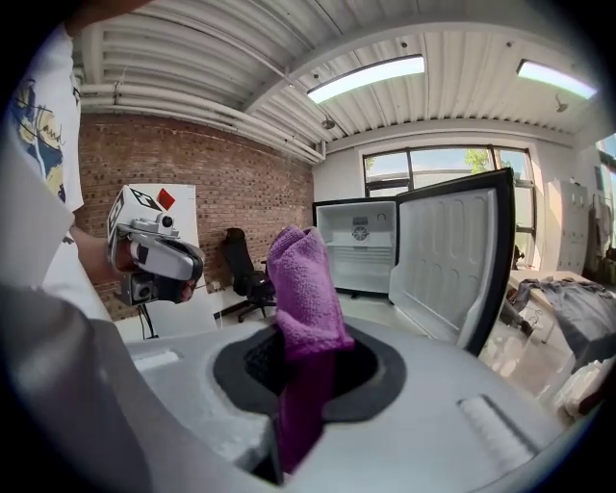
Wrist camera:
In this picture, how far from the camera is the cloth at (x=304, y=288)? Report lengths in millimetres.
Approximately 85 millimetres.
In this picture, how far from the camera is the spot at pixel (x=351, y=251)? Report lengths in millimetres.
Approximately 849 millimetres.
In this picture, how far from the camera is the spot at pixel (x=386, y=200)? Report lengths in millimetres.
Approximately 532 millimetres.
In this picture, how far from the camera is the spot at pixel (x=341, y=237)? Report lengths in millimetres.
Approximately 836 millimetres.
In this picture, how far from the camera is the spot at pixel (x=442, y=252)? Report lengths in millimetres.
Approximately 304 millimetres.
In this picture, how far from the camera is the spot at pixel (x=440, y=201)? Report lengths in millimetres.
Approximately 294 millimetres.
